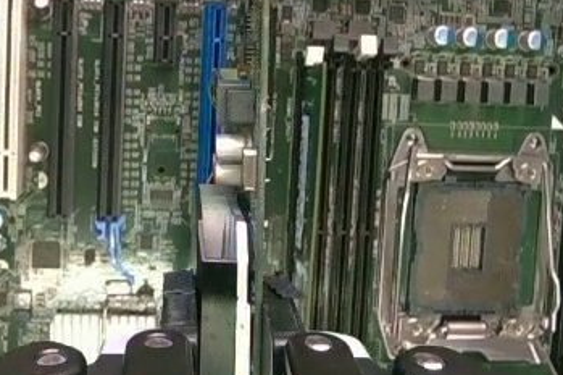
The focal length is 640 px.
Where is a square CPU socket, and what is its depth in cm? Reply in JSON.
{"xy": [468, 225], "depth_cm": 27.8}
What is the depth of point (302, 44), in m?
0.269
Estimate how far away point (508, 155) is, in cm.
27.7
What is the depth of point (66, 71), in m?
0.259
